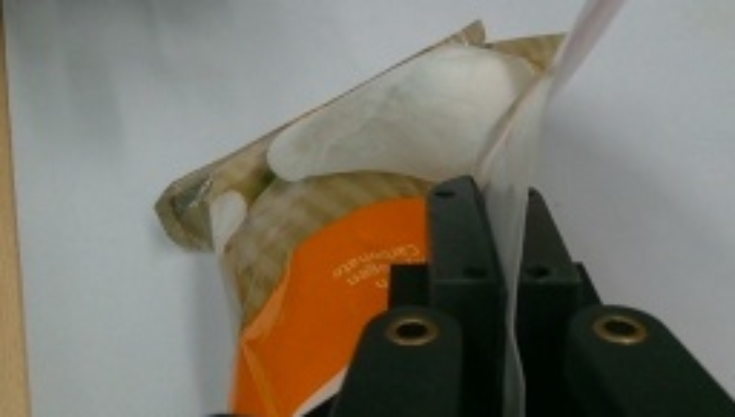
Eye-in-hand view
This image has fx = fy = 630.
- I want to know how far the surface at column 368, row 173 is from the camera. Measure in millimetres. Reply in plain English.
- From the lens, the surface at column 368, row 173 is about 162 mm away.
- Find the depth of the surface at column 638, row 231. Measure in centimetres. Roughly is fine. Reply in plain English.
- The distance between the lens and the surface at column 638, row 231 is 22 cm.
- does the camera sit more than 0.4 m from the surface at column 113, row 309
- no
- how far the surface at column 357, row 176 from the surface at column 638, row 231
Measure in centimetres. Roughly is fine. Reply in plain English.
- The surface at column 638, row 231 lies at a distance from the surface at column 357, row 176 of about 12 cm.
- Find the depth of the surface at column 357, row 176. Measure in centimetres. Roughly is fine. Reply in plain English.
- Looking through the camera, the surface at column 357, row 176 is about 16 cm away.
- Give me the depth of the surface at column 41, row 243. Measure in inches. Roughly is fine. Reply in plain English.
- Looking through the camera, the surface at column 41, row 243 is about 9 in away.
